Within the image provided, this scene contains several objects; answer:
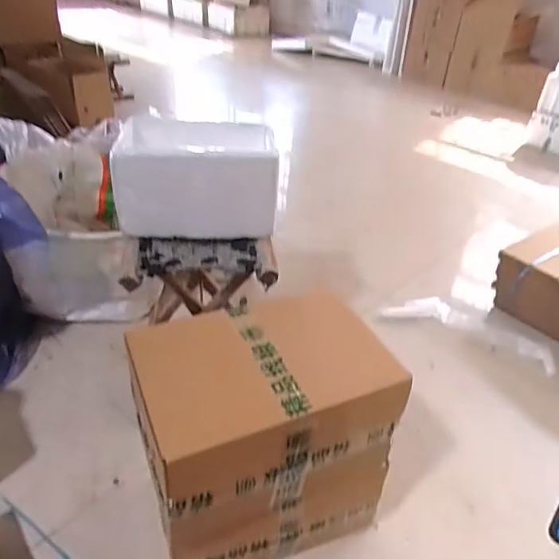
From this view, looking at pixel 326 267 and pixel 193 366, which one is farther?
pixel 326 267

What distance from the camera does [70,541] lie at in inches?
32.46

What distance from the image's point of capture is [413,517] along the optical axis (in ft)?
2.890

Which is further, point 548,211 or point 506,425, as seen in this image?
point 548,211

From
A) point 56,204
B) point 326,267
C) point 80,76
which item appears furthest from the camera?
point 80,76

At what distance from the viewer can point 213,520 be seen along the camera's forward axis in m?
0.643

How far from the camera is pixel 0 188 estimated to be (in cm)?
92.9

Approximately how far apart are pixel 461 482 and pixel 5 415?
963 mm

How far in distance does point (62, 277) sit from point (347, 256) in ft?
2.703

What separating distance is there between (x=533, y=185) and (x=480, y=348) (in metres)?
1.153

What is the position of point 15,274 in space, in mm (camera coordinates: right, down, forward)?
(-589, -12, 1089)

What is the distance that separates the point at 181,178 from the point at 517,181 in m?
1.757

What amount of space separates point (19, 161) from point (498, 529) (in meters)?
1.317

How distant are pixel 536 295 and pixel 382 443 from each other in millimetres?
834

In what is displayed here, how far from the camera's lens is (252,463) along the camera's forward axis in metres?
0.607

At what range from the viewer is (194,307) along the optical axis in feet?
3.163

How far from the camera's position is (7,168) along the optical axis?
117.5 cm

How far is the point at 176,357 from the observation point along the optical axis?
2.395 feet

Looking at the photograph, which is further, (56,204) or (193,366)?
(56,204)

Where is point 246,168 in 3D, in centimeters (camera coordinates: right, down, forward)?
(-6.0, -20.0, 88.0)

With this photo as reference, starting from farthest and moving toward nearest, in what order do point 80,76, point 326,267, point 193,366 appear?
1. point 80,76
2. point 326,267
3. point 193,366

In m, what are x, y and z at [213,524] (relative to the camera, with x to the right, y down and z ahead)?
(-0.087, 0.326, 0.649)

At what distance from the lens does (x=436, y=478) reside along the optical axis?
96.2 cm
